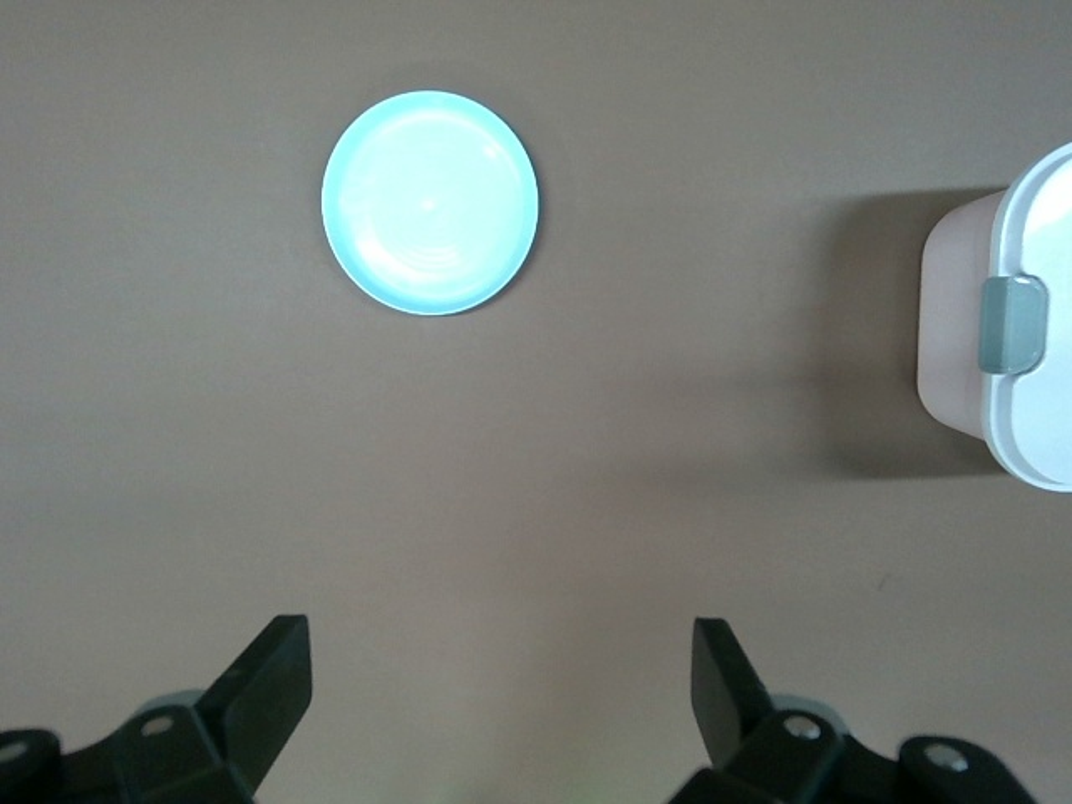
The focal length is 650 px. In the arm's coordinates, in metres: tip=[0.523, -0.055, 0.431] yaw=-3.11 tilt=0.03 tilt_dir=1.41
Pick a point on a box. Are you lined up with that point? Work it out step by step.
Box: at (1007, 319)
Going straight down, the gripper lands at: (533, 420)
Gap right in the image ≈ 0.320 m
Gap up in the image ≈ 0.083 m
Image right, in the arm's axes = (cos(yaw), sin(yaw)) = (cos(-3.11), sin(-3.11)) = (-1.000, -0.032)
Image up, in the arm's axes = (-sin(yaw), cos(yaw)) = (0.032, -1.000)
Move = gap right * image right + gap up * image up = 0.320 * (-1.000, -0.032) + 0.083 * (0.032, -1.000) = (-0.317, -0.093) m
Target = tip + move = (0.523, -0.055) + (-0.317, -0.093) = (0.206, -0.148) m
Distance to move = sqrt((-0.317)^2 + (-0.093)^2) = 0.330 m
Lined up (within 0.02 m)? 0.330 >= 0.02, so no
